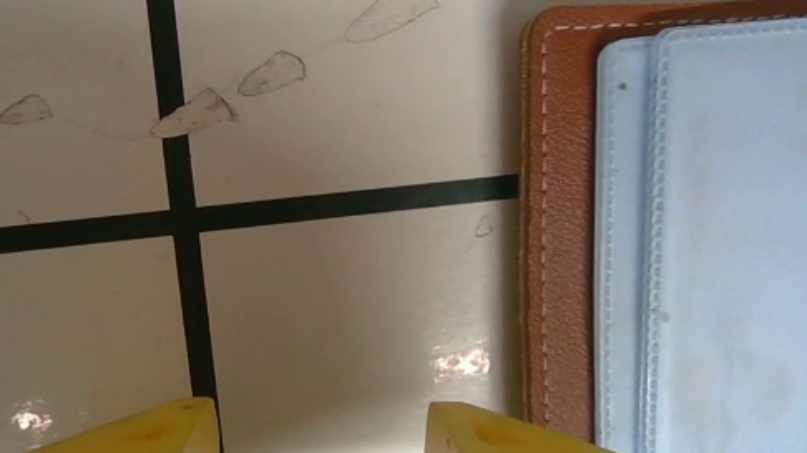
Q: How does the arm need to move the fingertips, in the gripper frame, to reach the wallet @ (565, 40)? Reply in plain English.
A: Approximately 36 millimetres right, 49 millimetres up and 28 millimetres forward.
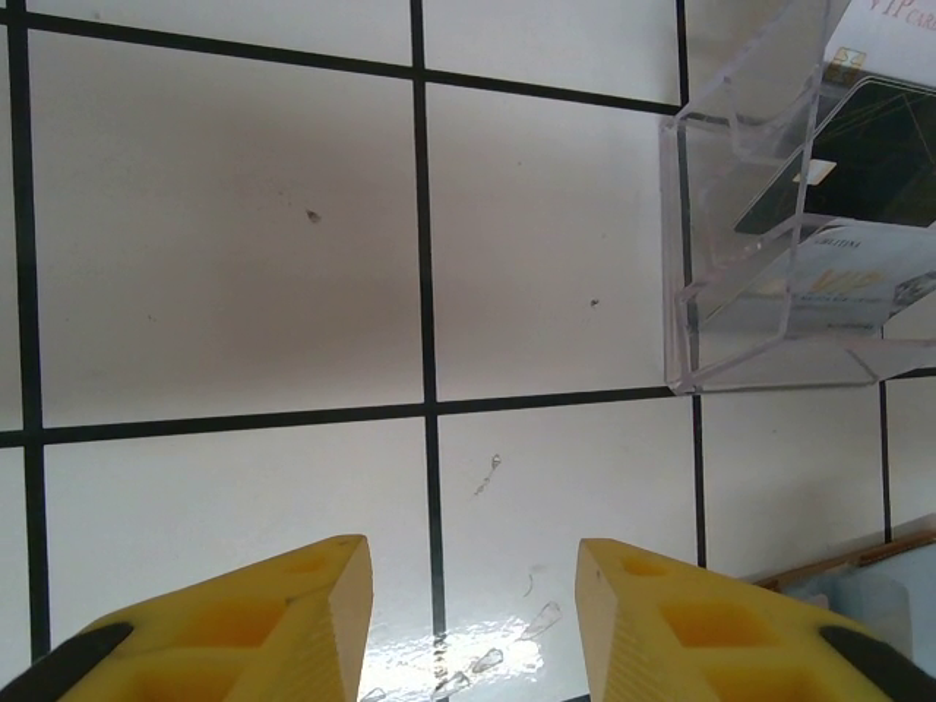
Q: How does the arm need to move the fingertips, in the gripper frame, to reach the white credit card @ (885, 37)? Reply in plain English.
A: Approximately 117 millimetres right, 81 millimetres up and 117 millimetres forward.
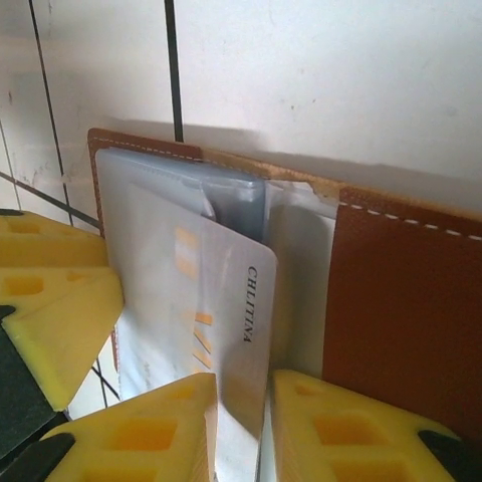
Q: How does the arm need to move the fingertips, in the gripper frame, to reach the white credit card @ (198, 281)? Reply in plain English.
A: Approximately 11 millimetres left, 23 millimetres up and 12 millimetres forward.
